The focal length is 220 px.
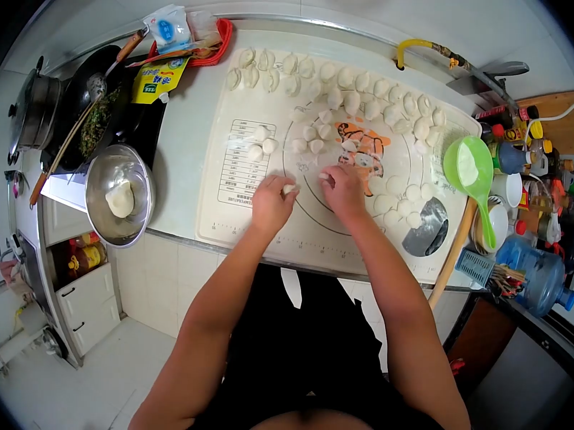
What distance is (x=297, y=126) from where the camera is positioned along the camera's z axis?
1.505ft

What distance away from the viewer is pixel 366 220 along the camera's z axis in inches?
15.30

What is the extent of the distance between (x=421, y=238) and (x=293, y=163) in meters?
0.375

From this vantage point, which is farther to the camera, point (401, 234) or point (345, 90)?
point (401, 234)

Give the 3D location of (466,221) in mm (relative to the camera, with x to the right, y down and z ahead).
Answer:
(493, 14, 456)

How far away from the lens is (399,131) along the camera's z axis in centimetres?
44.4

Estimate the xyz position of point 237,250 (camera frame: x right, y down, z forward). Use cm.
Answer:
(-9.1, 6.5, 39.1)

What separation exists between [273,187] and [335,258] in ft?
0.753

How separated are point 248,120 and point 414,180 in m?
0.417

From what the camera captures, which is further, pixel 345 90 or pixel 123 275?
pixel 123 275

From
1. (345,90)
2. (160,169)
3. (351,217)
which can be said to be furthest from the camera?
(160,169)

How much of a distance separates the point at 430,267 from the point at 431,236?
97 millimetres

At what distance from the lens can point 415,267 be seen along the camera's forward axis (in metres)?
0.508

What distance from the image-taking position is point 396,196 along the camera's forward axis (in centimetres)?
47.4

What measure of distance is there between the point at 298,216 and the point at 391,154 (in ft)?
0.862

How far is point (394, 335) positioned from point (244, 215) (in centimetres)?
39.4

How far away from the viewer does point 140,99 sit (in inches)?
14.02

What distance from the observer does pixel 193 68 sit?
1.443 feet

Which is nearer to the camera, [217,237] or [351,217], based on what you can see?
[351,217]

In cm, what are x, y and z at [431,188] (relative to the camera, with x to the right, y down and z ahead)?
(36.7, -7.0, 46.8)

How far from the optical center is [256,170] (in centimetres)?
47.9

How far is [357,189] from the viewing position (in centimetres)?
39.2

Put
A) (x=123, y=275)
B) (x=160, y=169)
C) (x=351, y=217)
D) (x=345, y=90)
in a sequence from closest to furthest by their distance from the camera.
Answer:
1. (x=351, y=217)
2. (x=345, y=90)
3. (x=160, y=169)
4. (x=123, y=275)
